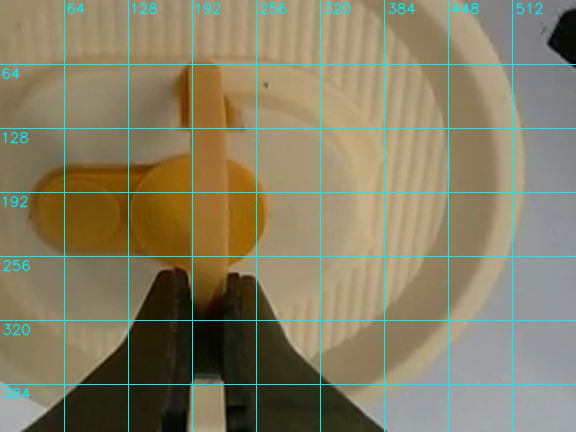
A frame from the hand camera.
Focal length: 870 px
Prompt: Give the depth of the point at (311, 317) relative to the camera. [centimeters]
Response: 17.4

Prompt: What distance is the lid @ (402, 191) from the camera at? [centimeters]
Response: 16.3

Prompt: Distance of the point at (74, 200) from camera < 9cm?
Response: nope

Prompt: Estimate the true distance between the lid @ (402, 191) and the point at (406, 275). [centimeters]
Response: 1.9

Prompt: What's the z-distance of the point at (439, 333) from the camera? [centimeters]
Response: 17.1

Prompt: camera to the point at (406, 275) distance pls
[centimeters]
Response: 17.1

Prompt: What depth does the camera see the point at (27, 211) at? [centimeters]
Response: 15.7

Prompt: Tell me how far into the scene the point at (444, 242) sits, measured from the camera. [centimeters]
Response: 16.7

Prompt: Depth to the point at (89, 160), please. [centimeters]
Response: 15.2

